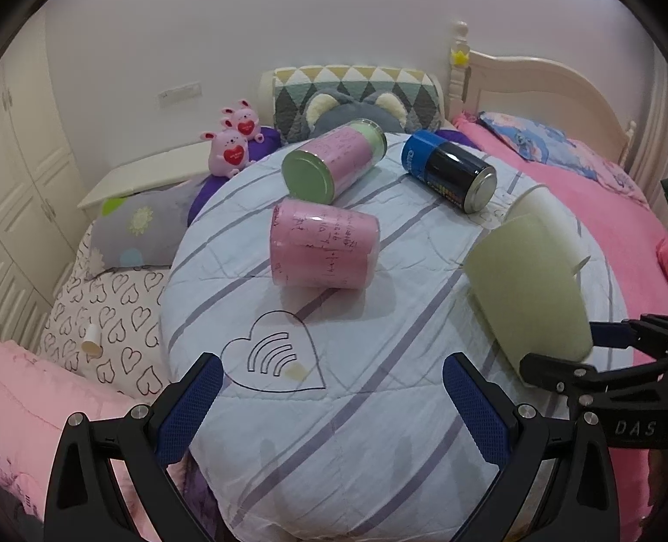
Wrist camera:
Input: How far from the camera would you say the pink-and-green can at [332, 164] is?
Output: 0.237 m.
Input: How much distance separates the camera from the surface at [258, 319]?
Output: 0.181 m.
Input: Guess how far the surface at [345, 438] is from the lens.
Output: 0.128 m.
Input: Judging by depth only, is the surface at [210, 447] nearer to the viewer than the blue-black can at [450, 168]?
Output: Yep.
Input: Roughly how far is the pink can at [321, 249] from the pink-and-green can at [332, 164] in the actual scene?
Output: 0.114 m.
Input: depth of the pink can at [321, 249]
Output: 0.163 m.
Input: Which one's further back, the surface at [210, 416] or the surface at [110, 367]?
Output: The surface at [110, 367].
